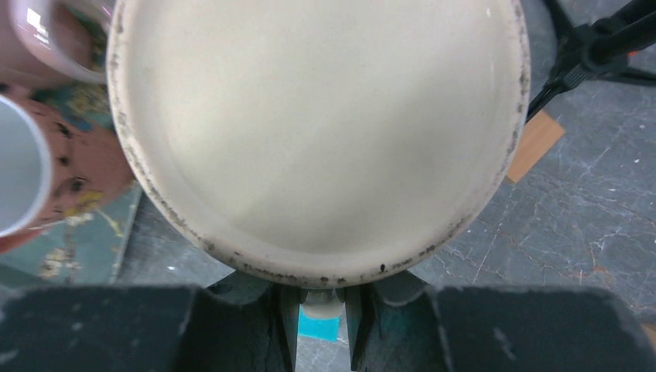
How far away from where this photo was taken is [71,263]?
0.958 feet

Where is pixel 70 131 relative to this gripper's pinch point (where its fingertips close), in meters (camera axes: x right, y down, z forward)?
(-0.152, -0.050, 0.049)

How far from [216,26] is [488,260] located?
26.2cm

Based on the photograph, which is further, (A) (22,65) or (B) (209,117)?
(A) (22,65)

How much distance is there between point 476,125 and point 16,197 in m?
0.239

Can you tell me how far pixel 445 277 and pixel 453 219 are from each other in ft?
0.687

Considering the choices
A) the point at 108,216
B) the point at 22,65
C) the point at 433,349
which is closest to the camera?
the point at 433,349

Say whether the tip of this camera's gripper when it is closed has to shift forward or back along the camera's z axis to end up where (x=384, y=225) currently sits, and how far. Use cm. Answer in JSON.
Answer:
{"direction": "back", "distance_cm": 6.9}

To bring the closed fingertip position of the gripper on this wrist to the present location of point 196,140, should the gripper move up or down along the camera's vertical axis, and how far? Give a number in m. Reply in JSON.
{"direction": "up", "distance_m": 0.028}

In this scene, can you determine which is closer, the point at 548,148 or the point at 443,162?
the point at 443,162

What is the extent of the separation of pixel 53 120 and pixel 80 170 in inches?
1.21

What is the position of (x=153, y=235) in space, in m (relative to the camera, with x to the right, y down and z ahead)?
(-0.150, 0.042, 0.289)

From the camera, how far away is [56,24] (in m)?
0.191

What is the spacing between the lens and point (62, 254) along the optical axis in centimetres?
29.2

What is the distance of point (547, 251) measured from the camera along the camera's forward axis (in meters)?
0.261

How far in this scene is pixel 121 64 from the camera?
0.249 ft

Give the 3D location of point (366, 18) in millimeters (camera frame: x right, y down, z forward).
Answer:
(9, -38, 76)

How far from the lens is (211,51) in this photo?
77 mm

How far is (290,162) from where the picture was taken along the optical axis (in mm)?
79

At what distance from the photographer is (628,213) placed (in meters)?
0.254

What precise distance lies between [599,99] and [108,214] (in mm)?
408

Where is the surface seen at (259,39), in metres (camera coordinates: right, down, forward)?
(-0.015, -0.034, 0.076)

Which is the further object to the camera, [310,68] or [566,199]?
[566,199]

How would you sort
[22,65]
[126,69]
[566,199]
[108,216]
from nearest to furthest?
[126,69]
[22,65]
[566,199]
[108,216]

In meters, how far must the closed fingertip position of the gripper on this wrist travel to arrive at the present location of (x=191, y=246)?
0.180

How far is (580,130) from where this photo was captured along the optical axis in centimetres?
25.4

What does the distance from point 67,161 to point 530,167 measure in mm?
297
